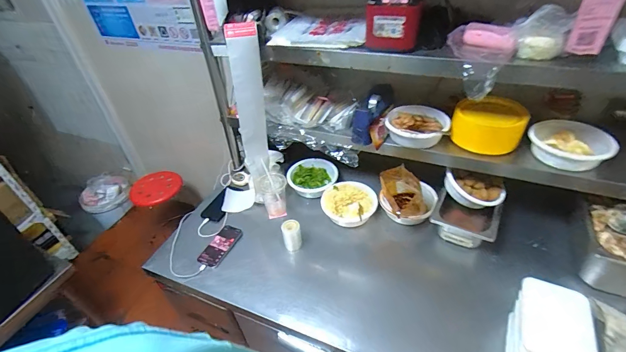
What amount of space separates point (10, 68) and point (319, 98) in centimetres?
192.6

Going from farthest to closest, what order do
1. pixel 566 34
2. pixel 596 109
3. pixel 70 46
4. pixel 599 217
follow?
1. pixel 70 46
2. pixel 596 109
3. pixel 599 217
4. pixel 566 34

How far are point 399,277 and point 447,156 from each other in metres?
0.380

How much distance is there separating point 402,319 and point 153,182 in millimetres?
1481

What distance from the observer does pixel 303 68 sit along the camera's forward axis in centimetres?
110.0

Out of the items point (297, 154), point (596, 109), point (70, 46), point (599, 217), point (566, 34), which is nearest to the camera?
point (566, 34)

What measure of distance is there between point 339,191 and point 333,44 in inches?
17.60

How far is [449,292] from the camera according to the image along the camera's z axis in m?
0.914

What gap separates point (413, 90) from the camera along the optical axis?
3.623 ft

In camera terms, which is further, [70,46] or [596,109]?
[70,46]

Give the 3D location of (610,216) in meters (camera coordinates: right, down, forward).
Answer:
(0.729, 0.099, 0.801)

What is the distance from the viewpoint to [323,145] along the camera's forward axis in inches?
37.85

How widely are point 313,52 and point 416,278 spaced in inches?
27.60

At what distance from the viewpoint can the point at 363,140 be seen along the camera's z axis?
91.9 cm

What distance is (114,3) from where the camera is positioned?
1.314 meters

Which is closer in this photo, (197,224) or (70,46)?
(197,224)

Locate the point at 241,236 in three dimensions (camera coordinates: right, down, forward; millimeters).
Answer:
(-219, 184, 993)

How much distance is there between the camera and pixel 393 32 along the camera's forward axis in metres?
0.746

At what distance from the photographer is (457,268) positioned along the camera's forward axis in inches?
36.60

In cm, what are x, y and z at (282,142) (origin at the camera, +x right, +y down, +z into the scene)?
(-9.8, -10.7, 103.1)

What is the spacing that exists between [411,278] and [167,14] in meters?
1.334

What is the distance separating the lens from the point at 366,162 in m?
1.242

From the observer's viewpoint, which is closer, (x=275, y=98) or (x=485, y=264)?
(x=485, y=264)
